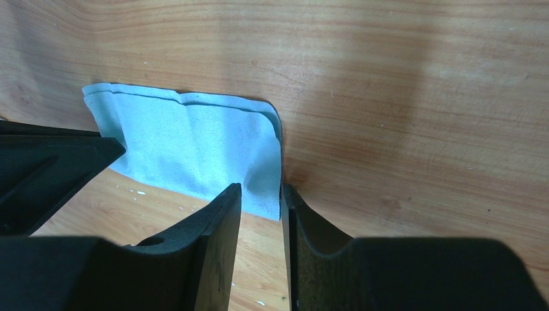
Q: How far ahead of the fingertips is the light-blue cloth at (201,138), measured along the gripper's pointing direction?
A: The light-blue cloth at (201,138) is 2.7 cm ahead.
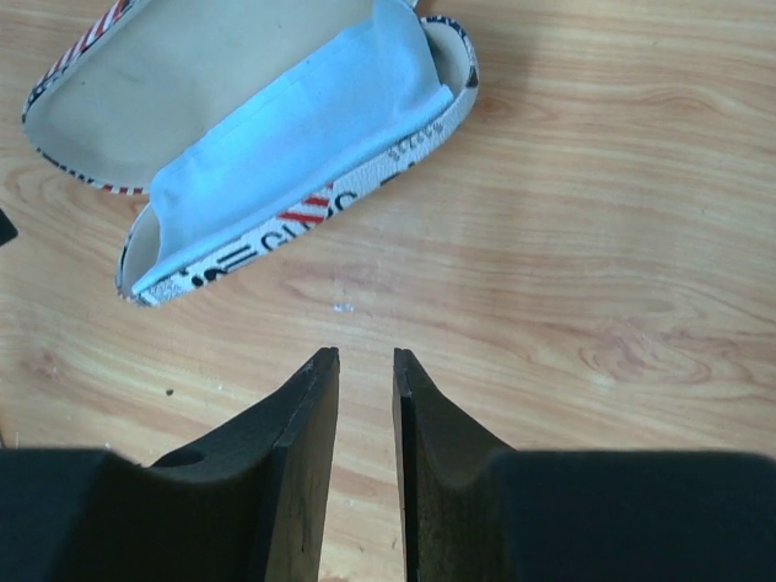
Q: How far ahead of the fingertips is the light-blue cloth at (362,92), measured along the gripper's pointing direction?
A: The light-blue cloth at (362,92) is 8.8 cm ahead.
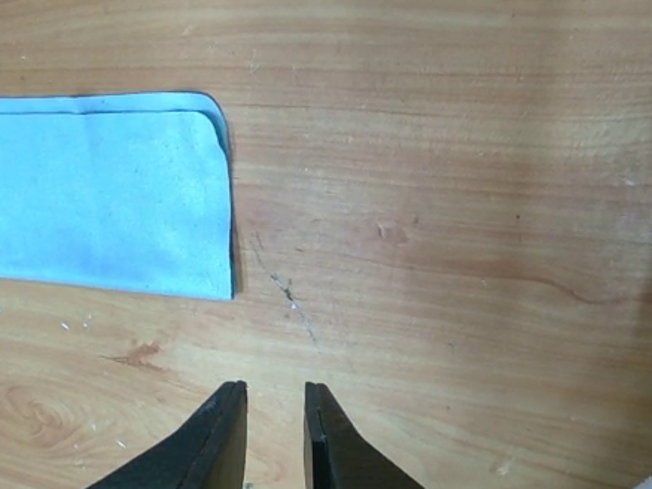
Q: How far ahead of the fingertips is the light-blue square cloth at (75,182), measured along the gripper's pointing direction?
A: The light-blue square cloth at (75,182) is 10.5 cm ahead.
